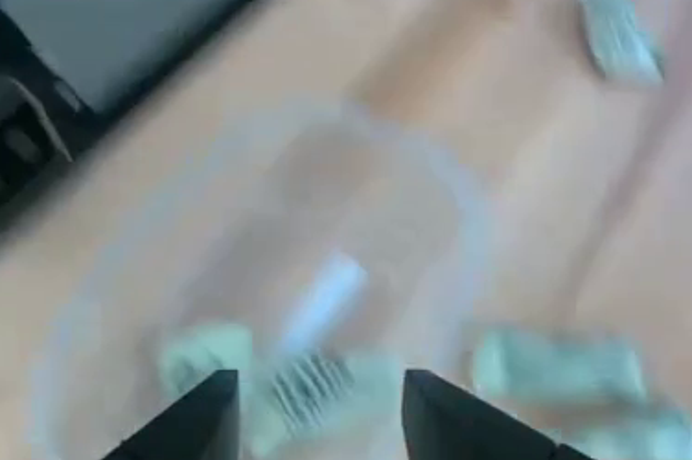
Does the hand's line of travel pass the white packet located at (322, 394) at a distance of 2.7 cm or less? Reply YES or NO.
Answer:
NO
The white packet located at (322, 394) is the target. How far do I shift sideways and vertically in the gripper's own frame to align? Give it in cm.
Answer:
right by 0.4 cm, down by 3.8 cm
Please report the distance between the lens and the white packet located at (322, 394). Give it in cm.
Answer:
roughly 18.9 cm
